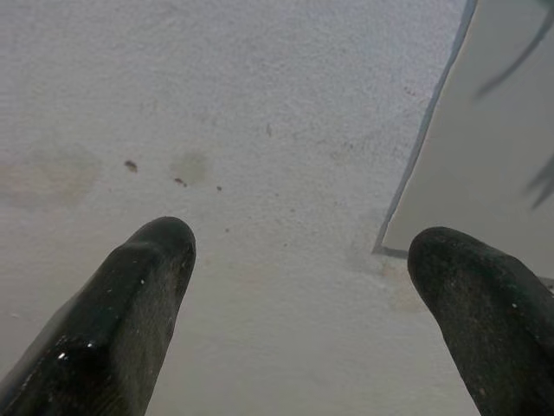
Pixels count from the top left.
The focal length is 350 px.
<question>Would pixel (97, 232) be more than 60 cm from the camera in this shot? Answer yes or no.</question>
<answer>No.</answer>
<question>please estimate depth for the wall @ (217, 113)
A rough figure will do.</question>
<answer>Roughly 23 cm from the viewpoint.</answer>
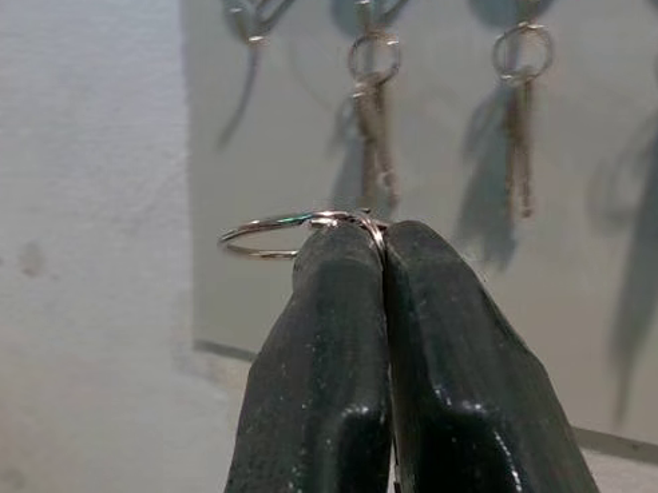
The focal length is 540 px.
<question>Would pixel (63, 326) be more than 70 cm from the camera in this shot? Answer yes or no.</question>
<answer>No.</answer>
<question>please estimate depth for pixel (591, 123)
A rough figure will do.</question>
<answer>Roughly 20 cm from the viewpoint.</answer>
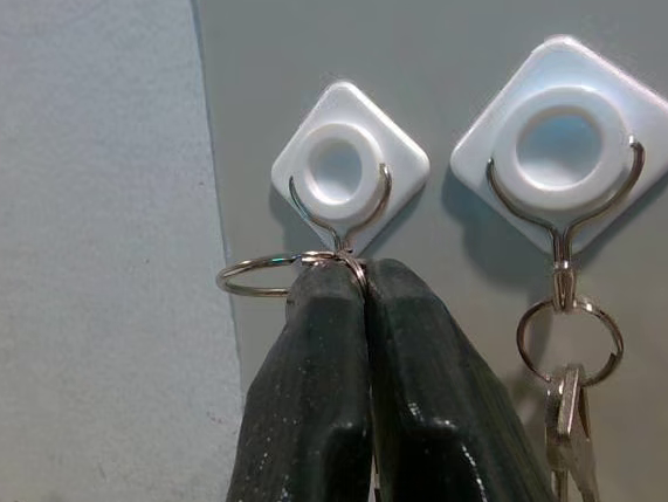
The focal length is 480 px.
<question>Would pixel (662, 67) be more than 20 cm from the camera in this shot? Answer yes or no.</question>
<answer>No.</answer>
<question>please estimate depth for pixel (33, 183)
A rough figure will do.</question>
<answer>Roughly 24 cm from the viewpoint.</answer>
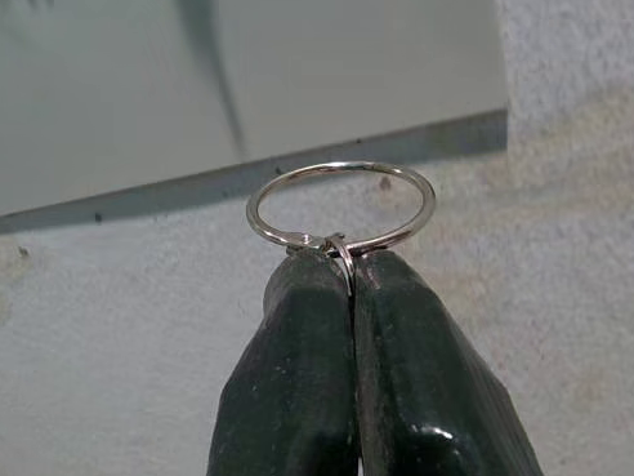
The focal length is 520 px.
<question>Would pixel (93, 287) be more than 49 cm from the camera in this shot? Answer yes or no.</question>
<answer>No.</answer>
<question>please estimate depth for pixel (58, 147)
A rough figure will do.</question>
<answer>Roughly 19 cm from the viewpoint.</answer>
